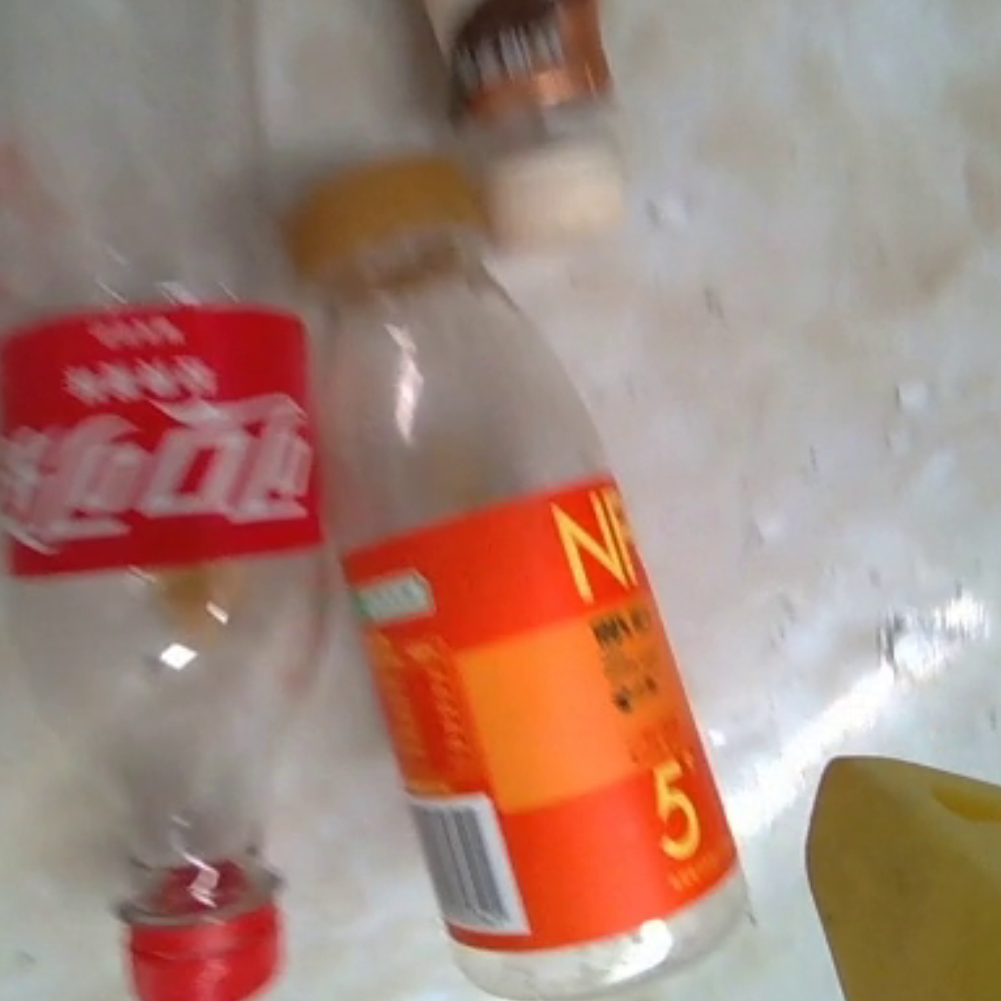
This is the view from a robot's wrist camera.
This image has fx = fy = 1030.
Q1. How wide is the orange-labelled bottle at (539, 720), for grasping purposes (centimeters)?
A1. 5.4 centimeters.

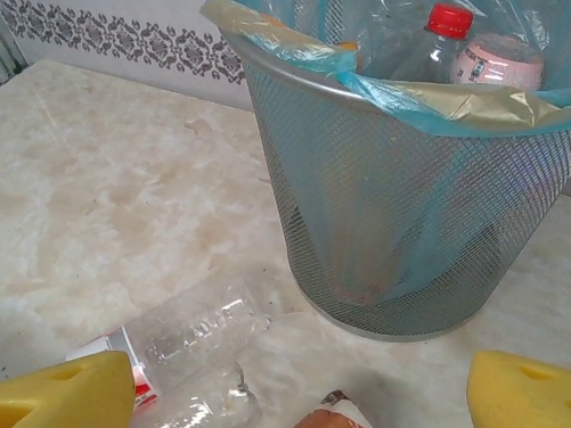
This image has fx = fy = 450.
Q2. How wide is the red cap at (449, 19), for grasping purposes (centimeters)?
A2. 3.0 centimeters.

